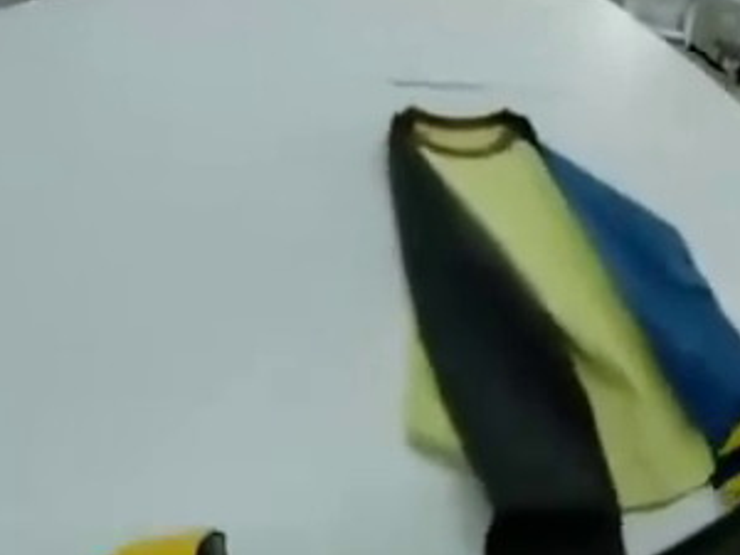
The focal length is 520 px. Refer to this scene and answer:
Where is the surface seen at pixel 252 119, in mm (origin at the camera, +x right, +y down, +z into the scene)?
(-133, -166, 539)

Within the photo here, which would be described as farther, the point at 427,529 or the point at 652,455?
the point at 652,455

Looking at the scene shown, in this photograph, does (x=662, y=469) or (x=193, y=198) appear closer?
(x=662, y=469)

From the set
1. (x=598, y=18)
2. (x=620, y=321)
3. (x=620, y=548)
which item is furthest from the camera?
(x=598, y=18)

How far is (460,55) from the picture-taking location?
2.348 ft

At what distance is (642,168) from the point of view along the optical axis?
0.56 metres

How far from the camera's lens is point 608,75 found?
0.76 m

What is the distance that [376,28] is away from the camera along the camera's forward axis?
2.482 ft

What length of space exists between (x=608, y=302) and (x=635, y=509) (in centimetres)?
16.8

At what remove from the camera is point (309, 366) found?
0.34 metres

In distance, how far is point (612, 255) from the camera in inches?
16.26

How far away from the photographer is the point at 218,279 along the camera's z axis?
15.19 inches

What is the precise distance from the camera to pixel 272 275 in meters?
0.39

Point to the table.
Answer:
[65, 279]

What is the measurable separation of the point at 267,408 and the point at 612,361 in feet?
0.79

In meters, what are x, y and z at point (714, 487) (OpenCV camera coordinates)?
(0.232, 0.148, 0.285)

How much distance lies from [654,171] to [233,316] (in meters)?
0.51

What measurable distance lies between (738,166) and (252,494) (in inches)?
29.80
